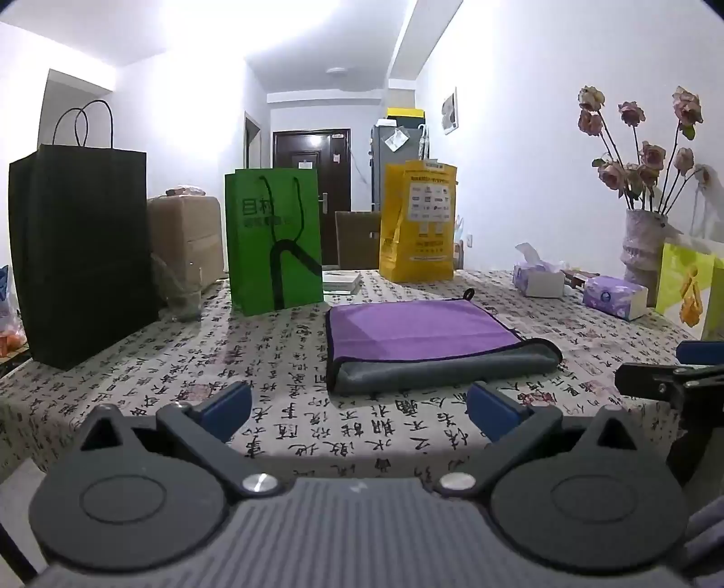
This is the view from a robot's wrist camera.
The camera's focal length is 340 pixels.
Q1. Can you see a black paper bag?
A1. yes

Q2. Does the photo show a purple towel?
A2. yes

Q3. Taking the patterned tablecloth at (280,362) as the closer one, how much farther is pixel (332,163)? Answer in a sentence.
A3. That's about 436.0 cm.

